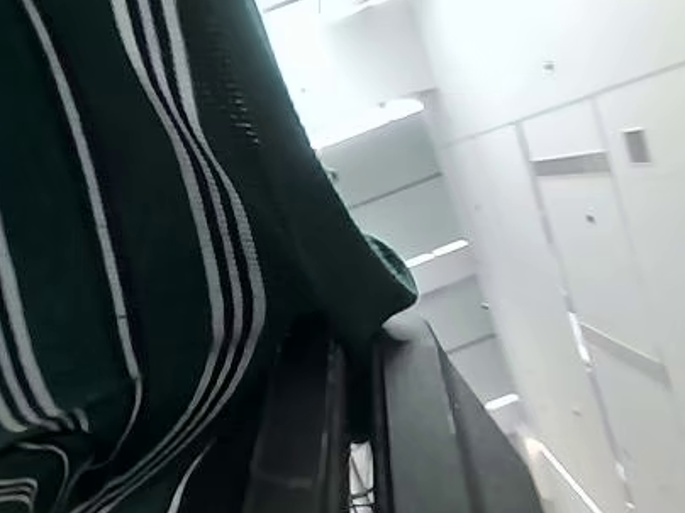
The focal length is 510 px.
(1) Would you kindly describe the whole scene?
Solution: Dark green fabric with pale stripes fills the left side of the view, and dark grey and black parts that look like a gripper rise from the bottom. Behind them is a bright, mostly white interior with what appears to be a ceiling with lights and panels. The view is tilted and slightly blurry.
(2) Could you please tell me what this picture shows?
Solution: It shows a tilted, close-up view of dark green striped fabric, which looks like clothing, beside dark gripper parts, with a bright white ceiling behind.
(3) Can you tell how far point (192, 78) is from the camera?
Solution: Estimated at 80 mm.
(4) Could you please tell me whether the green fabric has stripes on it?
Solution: Yes, it has pale stripes.
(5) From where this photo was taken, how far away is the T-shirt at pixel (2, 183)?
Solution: Maybe 81 mm.
